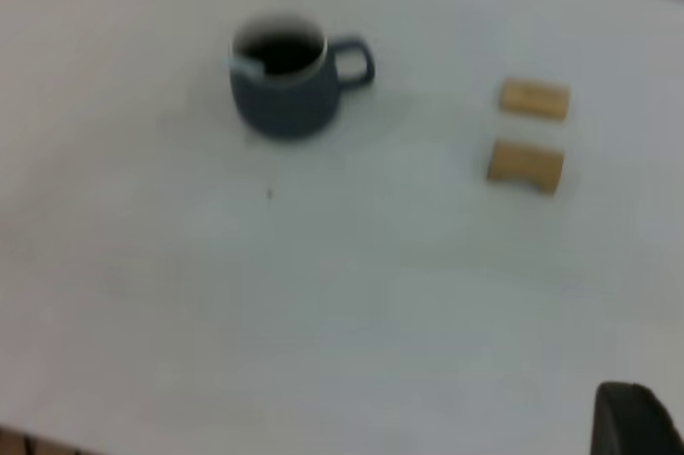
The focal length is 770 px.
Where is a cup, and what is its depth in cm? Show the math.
Location: (287, 93)
Endpoints: (302, 19), (302, 137)
Size in the image = 137 - 19 = 118 px
Real size ≈ 10.0 cm
Depth = focal length × real size / size in the image = 770 × 10.0 / 118 = 65.3 cm
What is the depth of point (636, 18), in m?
0.773
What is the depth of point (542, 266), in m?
0.634
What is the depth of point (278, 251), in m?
0.634
